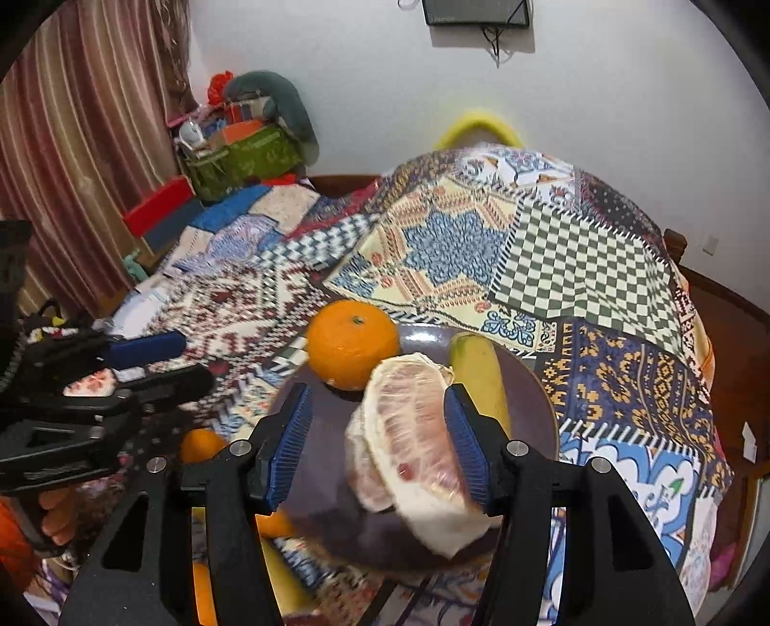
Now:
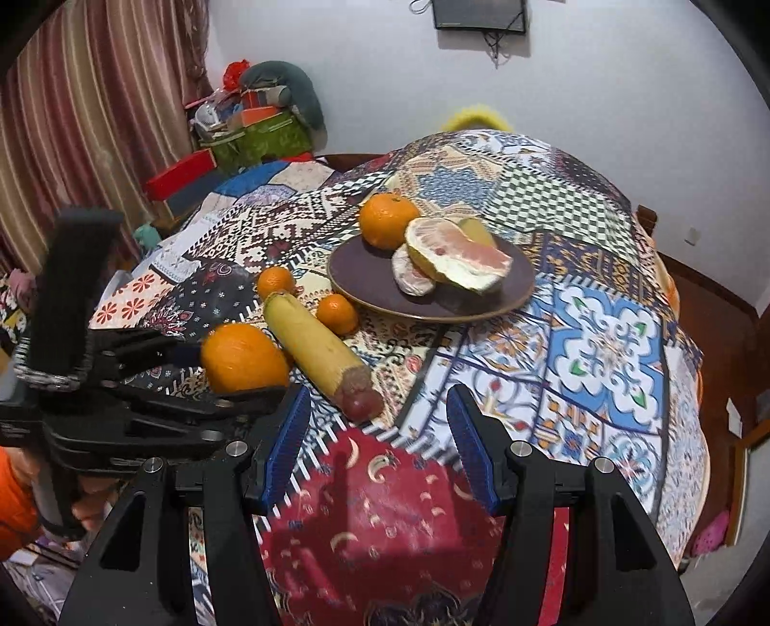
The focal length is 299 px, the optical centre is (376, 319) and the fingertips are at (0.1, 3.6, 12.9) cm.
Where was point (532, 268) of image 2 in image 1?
[554, 418]
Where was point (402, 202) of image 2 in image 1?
[367, 325]
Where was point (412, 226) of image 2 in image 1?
[375, 382]
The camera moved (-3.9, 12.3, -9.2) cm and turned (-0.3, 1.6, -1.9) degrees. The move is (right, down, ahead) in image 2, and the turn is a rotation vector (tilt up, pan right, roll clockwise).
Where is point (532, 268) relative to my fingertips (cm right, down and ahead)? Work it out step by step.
In image 1: (554, 418)
Lens distortion: too large to triangulate
Depth by eye: about 24.5 cm
Right of the camera: about 14.3 cm
Down from the camera: about -4.6 cm
Offset = (right, down, depth) - fingertips = (14.3, -4.6, 24.5) - (0.1, 3.6, 12.9) = (14.2, -8.2, 11.6) cm
Between the fingers? no
